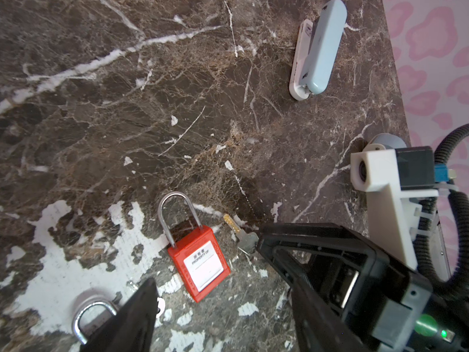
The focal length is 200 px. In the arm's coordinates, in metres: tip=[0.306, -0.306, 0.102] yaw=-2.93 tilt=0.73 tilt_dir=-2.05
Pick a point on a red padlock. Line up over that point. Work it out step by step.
Red padlock: at (196, 253)
Spot straight below the gripper: (172, 249)
Gap right in the image ≈ 0.018 m
Gap up in the image ≈ -0.005 m
Image right, in the arm's axes = (cos(yaw), sin(yaw)) = (cos(-2.93), sin(-2.93)) = (-0.978, -0.210)
Image up, in the arm's axes = (-sin(yaw), cos(yaw)) = (0.210, -0.978)
Move = gap right × image right + gap up × image up = 0.018 × (-0.978, -0.210) + (-0.005) × (0.210, -0.978) = (-0.019, 0.001) m
New position = tip + move = (0.306, -0.306) + (-0.019, 0.001) = (0.287, -0.305) m
Distance to move = √((-0.019)² + 0.001²) = 0.019 m
Lined up to begin with (within 0.02 m)? 0.019 < 0.02, so yes
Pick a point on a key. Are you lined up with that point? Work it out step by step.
Key: at (247, 239)
Spot straight below the gripper: (172, 249)
Gap right in the image ≈ 0.085 m
Gap up in the image ≈ -0.005 m, ignoring height (the point only appears above the landing spot because of the viewpoint)
Image right, in the arm's axes = (cos(yaw), sin(yaw)) = (cos(-2.93), sin(-2.93)) = (-0.978, -0.210)
Image up, in the arm's axes = (-sin(yaw), cos(yaw)) = (0.210, -0.978)
Move = gap right × image right + gap up × image up = 0.085 × (-0.978, -0.210) + (-0.005) × (0.210, -0.978) = (-0.084, -0.013) m
New position = tip + move = (0.306, -0.306) + (-0.084, -0.013) = (0.222, -0.319) m
Distance to move = √((-0.084)² + (-0.013)²) = 0.085 m
Lined up (within 0.02 m)? 0.085 ≥ 0.02, so no
